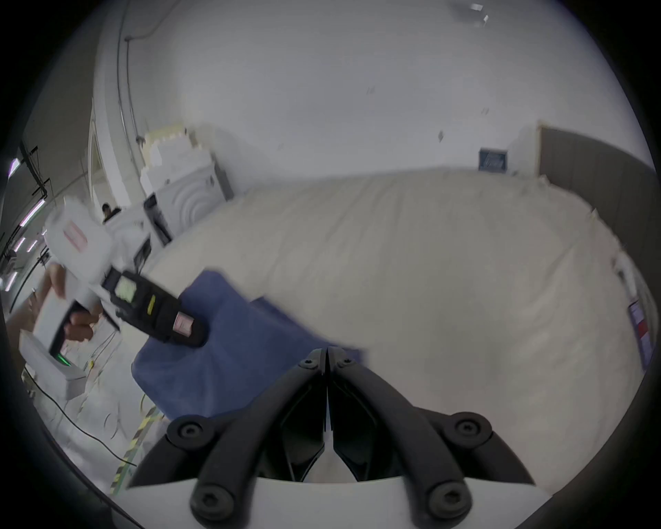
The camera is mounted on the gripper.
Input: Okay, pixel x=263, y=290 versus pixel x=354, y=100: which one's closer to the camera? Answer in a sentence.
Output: In this photo, of pixel x=263, y=290 and pixel x=354, y=100, the one closer to the camera is pixel x=263, y=290.
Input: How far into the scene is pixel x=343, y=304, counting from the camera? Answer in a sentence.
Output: Along the camera's viewing axis, pixel x=343, y=304 is 29.4 centimetres out.
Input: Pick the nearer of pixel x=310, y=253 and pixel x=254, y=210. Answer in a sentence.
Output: Depth-wise, of pixel x=310, y=253 and pixel x=254, y=210, the nearer is pixel x=310, y=253.
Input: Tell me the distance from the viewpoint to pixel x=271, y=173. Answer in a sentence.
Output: From the lens, pixel x=271, y=173 is about 127.0 centimetres away.
